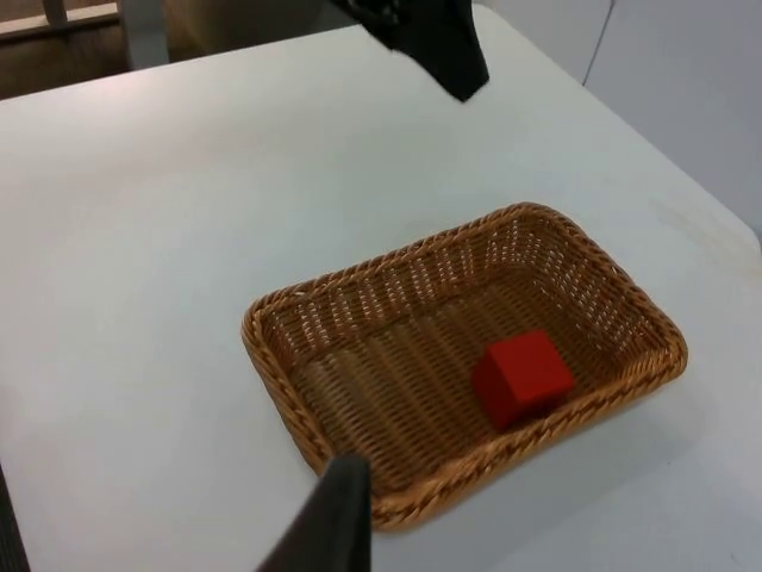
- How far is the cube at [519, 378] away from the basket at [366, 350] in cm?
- The distance is about 12.9 centimeters.
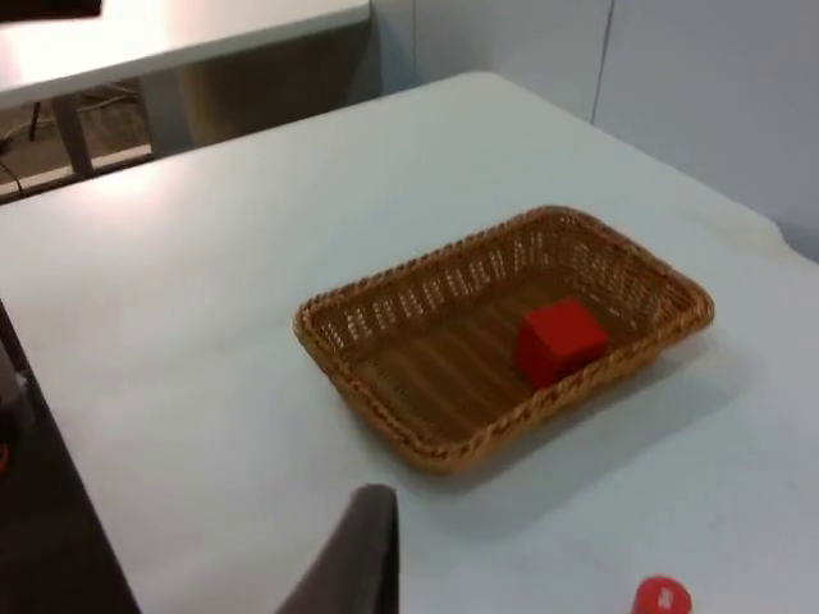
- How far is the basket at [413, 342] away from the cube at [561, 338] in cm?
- The distance is about 13.3 centimeters.
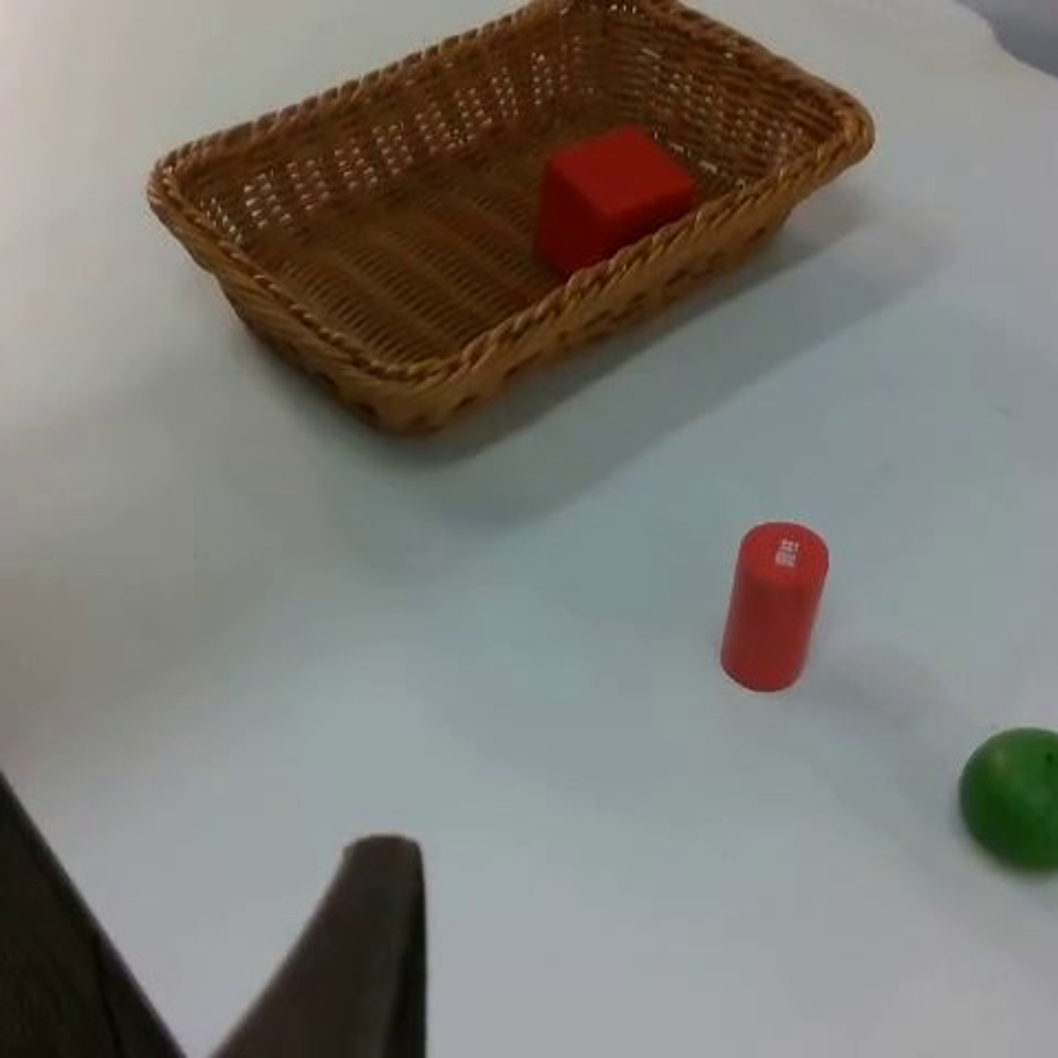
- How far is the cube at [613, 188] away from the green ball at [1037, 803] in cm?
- The distance is about 30.5 centimeters.
